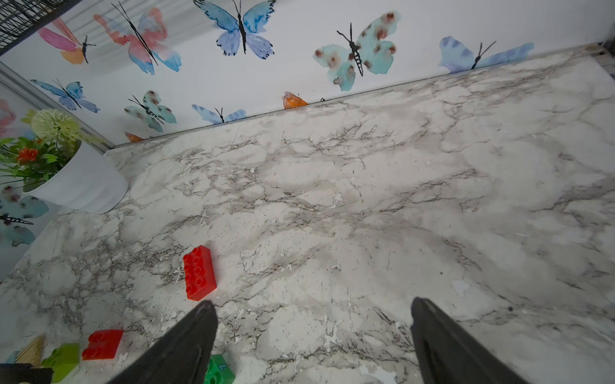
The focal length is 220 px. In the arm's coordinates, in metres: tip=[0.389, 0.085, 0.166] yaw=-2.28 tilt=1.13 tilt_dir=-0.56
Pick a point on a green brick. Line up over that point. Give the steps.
Green brick: pixel (62, 360)
Going straight down, the gripper lands at: (358, 342)
Offset right in the image ≈ -0.406 m
Offset up in the image ≈ -0.018 m
Image right, in the arm's axes = (cos(yaw), sin(yaw)) = (cos(-2.28), sin(-2.28)) = (-0.651, -0.759)
Image up, in the arm's axes = (-sin(yaw), cos(yaw)) = (0.759, -0.651)
Move = offset right * image right + offset up * image up = -0.406 * (-0.651, -0.759) + (-0.018) * (0.759, -0.651) = (0.251, 0.320) m
Target = tip + move = (0.389, 0.085) + (0.251, 0.320) = (0.640, 0.405) m
Length of the move = sqrt(0.251^2 + 0.320^2) = 0.407 m
Lined up already (within 0.02 m)? 0.407 >= 0.02, so no
